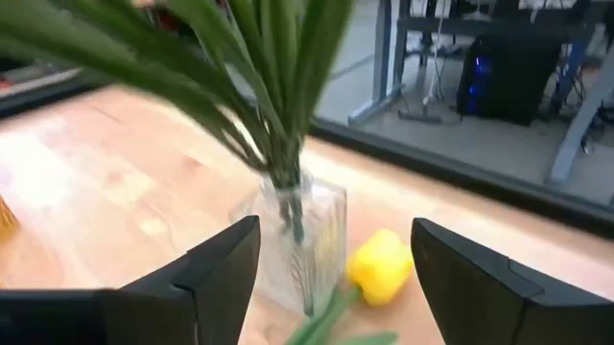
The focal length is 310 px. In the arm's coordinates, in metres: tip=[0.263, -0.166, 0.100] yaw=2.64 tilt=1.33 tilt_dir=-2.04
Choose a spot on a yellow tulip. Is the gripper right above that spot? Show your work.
Yellow tulip: at (381, 266)
Spot straight below the gripper: below the image
Error right in the image ≈ 0.026 m
Error up in the image ≈ 0.045 m
Image right, in the arm's axes = (cos(yaw), sin(yaw)) = (cos(2.64), sin(2.64)) = (-0.877, 0.481)
Image up, in the arm's axes = (-sin(yaw), cos(yaw)) = (-0.481, -0.877)
Move = error right * image right + error up * image up = 0.026 * (-0.877, 0.481) + 0.045 * (-0.481, -0.877) = (-0.044, -0.027) m
New position = tip + move = (0.263, -0.166) + (-0.044, -0.027) = (0.219, -0.193) m
Distance to move = sqrt((-0.044)^2 + (-0.027)^2) = 0.052 m
Lined up (within 0.02 m)? 0.052 >= 0.02, so no
